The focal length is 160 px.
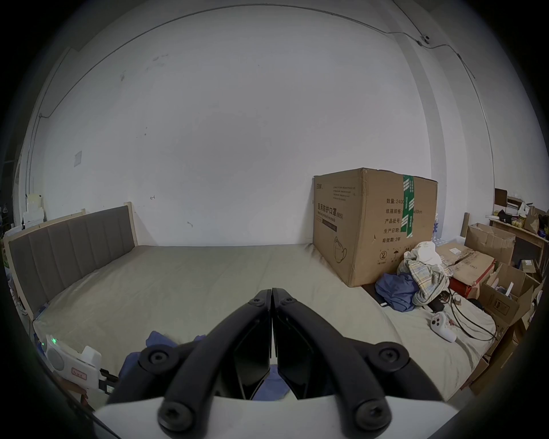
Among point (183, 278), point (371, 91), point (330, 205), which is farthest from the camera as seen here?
point (371, 91)

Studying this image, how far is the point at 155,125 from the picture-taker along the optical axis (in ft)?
3.096

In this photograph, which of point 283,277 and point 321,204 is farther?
point 321,204

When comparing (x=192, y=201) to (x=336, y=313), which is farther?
(x=192, y=201)

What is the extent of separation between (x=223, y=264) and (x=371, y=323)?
0.767m

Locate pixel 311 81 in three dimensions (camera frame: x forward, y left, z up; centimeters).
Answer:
(97.3, -29.4, 111.5)

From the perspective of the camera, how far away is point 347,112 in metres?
1.040

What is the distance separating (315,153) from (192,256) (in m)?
1.116

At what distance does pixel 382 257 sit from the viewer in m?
0.601

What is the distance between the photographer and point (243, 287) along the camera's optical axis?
64.6 cm

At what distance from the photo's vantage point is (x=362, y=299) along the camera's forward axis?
1.725ft

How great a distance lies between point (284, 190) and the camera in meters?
1.143

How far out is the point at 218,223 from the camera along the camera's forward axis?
115.0 centimetres

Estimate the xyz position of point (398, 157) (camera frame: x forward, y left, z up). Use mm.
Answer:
(1136, -1138, 578)

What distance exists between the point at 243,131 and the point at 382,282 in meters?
1.222

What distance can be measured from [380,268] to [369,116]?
1.230m

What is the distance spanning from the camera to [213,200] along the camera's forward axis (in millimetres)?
1116

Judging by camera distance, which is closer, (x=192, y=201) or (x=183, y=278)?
(x=183, y=278)

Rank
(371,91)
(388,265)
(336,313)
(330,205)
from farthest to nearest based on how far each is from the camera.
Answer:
(371,91) > (330,205) > (388,265) > (336,313)

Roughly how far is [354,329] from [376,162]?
1.269 m

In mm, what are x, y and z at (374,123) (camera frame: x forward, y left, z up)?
(1064, -857, 831)

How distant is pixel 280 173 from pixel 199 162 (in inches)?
23.59

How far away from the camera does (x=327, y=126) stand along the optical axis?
1062 millimetres
